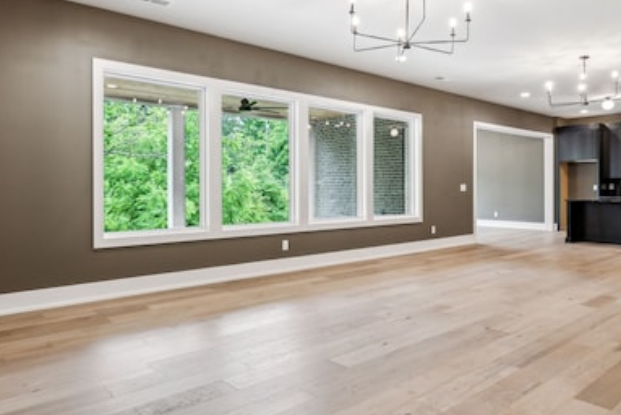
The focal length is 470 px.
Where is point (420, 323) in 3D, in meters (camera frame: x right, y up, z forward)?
(0.87, -0.90, 3.60)

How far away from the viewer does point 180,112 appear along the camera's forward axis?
17.9 ft

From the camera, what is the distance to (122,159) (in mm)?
5036

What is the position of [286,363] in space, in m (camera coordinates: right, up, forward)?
(-0.13, -0.94, 2.89)

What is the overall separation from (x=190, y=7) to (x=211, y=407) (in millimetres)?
3732

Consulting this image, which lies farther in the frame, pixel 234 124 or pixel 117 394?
pixel 234 124

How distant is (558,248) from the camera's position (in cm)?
760

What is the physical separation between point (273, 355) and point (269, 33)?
369 cm

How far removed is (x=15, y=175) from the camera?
4358 millimetres

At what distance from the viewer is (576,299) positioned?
4.16 meters

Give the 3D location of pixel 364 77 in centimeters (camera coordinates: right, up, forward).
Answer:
(83, 197, 692)

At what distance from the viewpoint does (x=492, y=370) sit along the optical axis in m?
2.64

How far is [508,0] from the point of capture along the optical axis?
413 cm

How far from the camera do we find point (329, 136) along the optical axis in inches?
269

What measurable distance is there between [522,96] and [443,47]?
362 cm

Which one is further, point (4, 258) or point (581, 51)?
point (581, 51)

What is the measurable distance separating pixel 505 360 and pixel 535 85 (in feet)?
20.1

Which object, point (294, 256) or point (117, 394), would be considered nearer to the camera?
point (117, 394)

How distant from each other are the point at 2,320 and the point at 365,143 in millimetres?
4781

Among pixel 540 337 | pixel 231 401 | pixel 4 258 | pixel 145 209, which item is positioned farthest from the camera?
pixel 145 209

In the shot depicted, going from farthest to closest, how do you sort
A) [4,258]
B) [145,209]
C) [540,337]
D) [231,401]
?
[145,209], [4,258], [540,337], [231,401]

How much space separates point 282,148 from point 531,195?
793 centimetres

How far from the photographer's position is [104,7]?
185 inches
